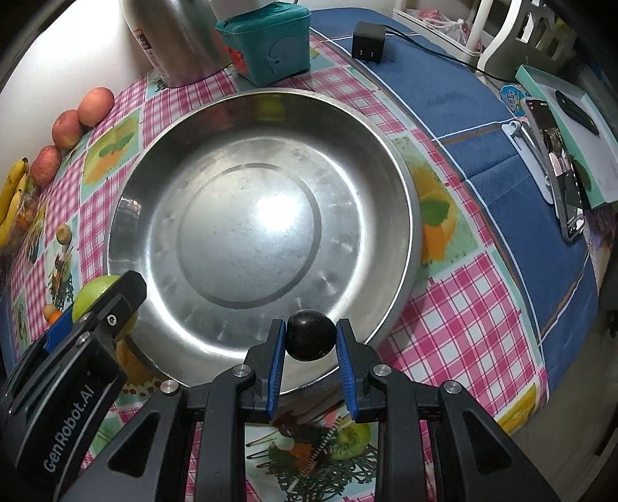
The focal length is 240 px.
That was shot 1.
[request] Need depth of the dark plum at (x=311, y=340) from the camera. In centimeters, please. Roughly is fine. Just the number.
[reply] 11
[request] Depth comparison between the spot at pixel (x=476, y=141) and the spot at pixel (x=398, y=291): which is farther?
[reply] spot at pixel (x=476, y=141)
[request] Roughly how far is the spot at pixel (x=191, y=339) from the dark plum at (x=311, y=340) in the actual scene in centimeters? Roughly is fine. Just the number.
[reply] 10
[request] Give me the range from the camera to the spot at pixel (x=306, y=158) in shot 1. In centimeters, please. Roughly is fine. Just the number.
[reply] 17
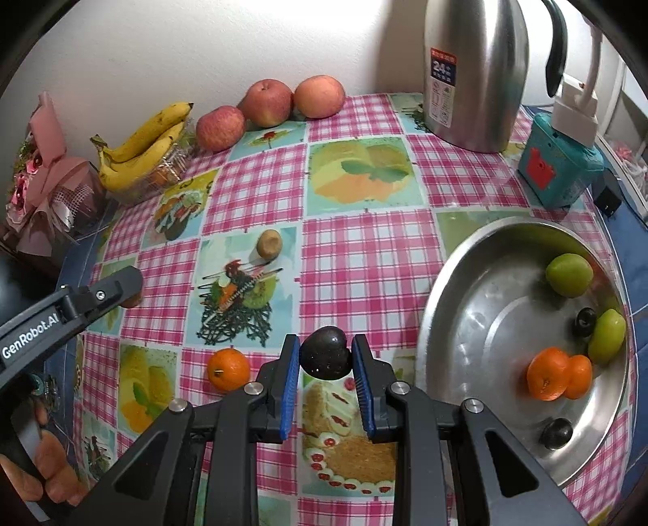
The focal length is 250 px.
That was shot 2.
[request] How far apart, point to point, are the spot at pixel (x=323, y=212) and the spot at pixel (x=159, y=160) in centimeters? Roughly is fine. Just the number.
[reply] 29
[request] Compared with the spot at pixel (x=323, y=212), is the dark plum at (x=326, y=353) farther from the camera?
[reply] No.
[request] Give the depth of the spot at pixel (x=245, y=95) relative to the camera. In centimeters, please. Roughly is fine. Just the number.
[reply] 33
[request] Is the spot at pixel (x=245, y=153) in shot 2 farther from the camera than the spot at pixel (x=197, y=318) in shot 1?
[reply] Yes.
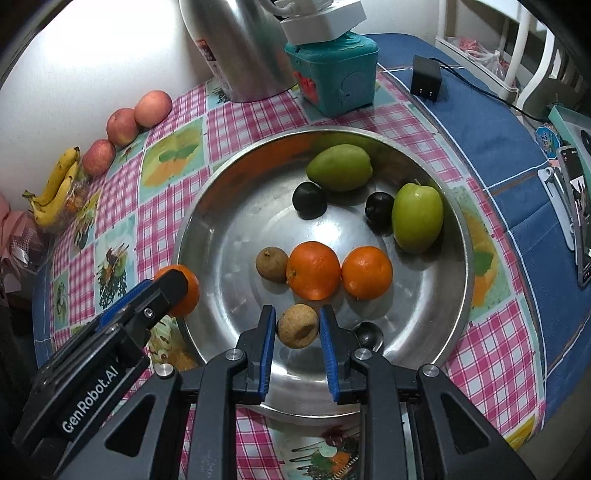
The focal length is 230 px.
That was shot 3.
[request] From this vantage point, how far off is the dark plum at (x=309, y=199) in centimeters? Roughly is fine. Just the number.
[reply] 19
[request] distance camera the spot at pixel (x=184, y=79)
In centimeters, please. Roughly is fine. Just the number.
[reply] 31
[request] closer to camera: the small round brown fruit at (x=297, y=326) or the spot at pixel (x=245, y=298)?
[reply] small round brown fruit at (x=297, y=326)
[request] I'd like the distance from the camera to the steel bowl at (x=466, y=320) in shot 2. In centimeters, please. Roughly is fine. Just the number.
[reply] 17
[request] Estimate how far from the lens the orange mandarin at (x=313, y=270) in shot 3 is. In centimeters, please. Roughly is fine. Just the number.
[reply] 15
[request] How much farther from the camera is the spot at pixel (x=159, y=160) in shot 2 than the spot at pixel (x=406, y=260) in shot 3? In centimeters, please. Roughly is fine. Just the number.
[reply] 13
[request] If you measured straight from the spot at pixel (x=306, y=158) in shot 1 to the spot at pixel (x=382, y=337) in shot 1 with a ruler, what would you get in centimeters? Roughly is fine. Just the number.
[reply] 14
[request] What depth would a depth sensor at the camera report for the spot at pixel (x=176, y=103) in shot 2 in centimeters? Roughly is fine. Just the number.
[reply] 27
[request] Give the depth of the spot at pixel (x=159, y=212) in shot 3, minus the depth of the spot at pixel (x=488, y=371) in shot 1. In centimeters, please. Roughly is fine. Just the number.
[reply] 12
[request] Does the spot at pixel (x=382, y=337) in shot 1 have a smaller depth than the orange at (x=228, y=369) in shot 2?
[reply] Yes.
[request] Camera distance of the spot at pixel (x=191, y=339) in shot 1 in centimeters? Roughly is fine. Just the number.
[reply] 15
